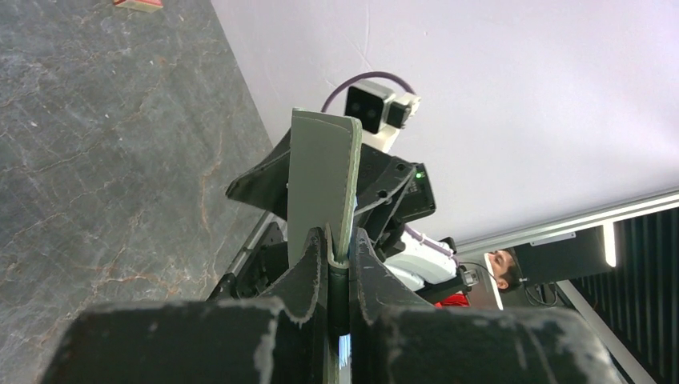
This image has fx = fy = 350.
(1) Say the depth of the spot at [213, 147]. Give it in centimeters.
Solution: About 49.8 cm.
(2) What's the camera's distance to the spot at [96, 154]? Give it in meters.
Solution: It's about 0.304 m away.
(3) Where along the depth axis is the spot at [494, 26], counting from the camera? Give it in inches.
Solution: The camera is 25.3 in from the spot at [494, 26].
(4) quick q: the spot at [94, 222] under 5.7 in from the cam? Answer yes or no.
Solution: no
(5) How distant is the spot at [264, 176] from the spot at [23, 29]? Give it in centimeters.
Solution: It's about 22.2 cm.
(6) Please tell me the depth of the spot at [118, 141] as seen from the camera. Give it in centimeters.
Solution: 33.3 cm, roughly.
